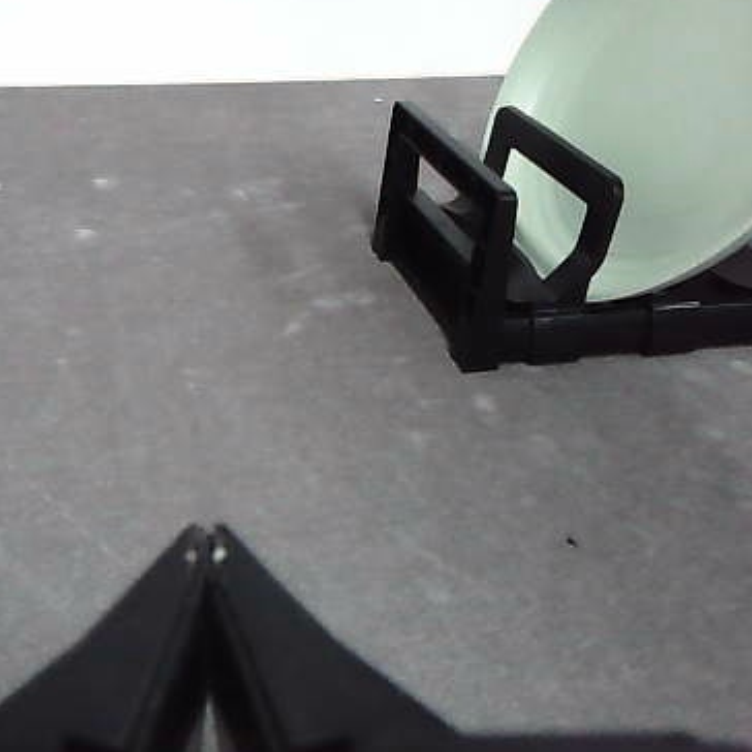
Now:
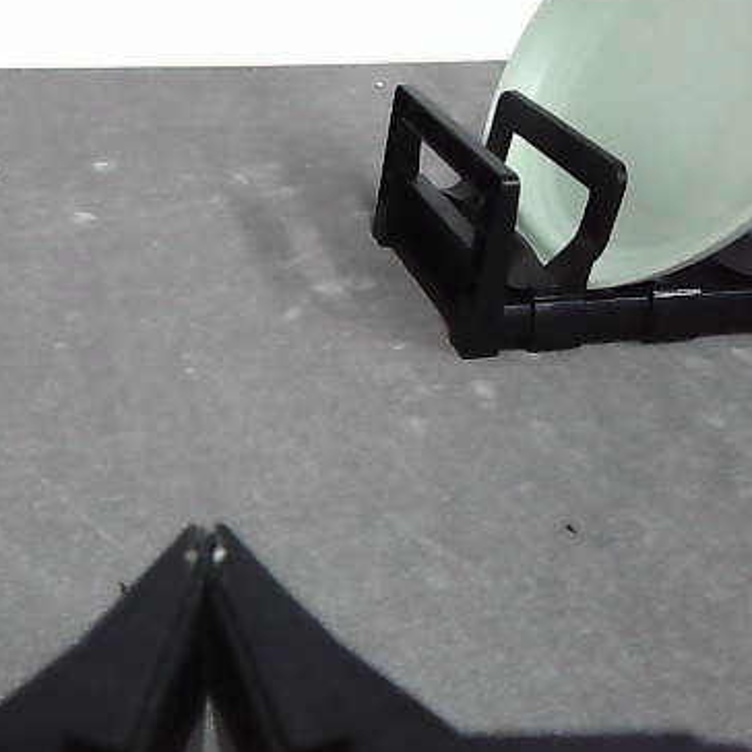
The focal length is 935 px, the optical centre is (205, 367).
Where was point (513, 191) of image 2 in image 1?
[510, 206]
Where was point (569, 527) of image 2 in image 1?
[570, 541]
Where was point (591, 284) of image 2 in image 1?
[590, 297]
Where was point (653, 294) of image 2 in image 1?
[652, 307]
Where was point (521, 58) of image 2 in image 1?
[518, 74]
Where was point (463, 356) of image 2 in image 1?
[463, 370]
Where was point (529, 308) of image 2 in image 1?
[528, 322]
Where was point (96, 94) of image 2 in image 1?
[97, 111]
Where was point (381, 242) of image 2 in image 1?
[380, 257]
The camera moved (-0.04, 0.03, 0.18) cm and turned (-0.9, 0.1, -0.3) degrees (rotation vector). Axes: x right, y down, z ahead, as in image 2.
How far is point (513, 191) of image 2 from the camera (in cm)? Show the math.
In image 1: (510, 206)
Lens distortion: small
Without the rotation = (510, 206) rotated by (0.9, -0.1, 0.3) degrees = (510, 193)
Disparity in x = 510 − 513 = -3 px, too small to triangulate
Depth by eye ≈ 34.9 cm
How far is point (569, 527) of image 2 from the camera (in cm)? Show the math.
In image 1: (570, 541)
Lens distortion: small
Without the rotation = (570, 541) rotated by (0.9, -0.1, 0.3) degrees = (566, 528)
Disparity in x = 566 − 569 = -3 px, too small to triangulate
Depth by eye ≈ 30.3 cm
